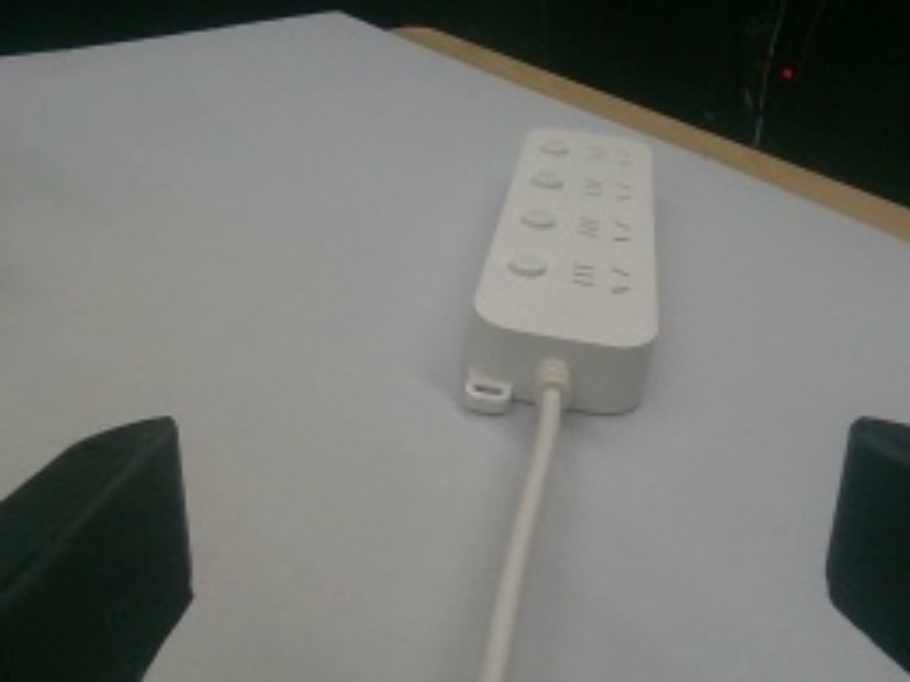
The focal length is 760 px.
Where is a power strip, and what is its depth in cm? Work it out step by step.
Location: (565, 292)
Endpoints: (484, 271), (652, 271)
Span in the image = 652 - 484 = 168 px
Real span ≈ 6.8 cm
Depth = focal length × real span / span in the image = 760 × 6.8 / 168 = 30.8 cm
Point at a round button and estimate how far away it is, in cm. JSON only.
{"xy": [530, 264], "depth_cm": 29.6}
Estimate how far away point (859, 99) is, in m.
1.805
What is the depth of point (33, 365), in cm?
27.8
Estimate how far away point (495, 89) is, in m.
0.565
